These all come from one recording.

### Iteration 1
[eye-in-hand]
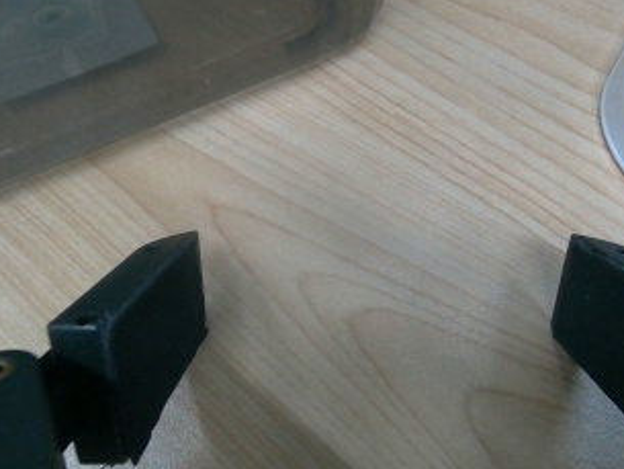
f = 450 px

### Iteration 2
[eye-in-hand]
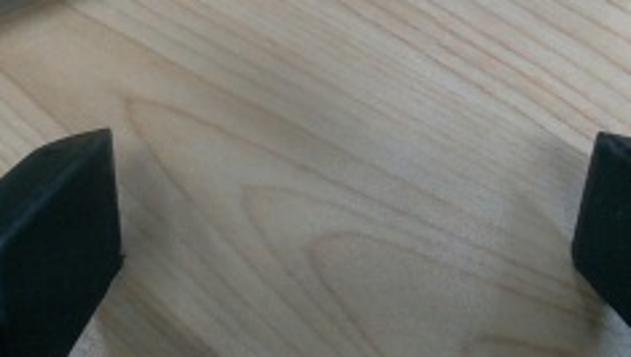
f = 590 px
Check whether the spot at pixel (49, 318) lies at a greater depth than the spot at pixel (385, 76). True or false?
false
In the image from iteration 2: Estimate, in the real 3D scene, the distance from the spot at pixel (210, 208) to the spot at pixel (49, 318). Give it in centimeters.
about 4.0 cm
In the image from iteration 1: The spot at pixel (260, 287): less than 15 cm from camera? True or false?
true
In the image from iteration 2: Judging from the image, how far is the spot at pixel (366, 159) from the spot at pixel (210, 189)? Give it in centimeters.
about 2.9 cm
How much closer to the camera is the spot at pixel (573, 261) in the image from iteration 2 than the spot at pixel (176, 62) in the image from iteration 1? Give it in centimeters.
4.0 cm
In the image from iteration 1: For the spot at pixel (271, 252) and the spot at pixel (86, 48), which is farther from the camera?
the spot at pixel (86, 48)
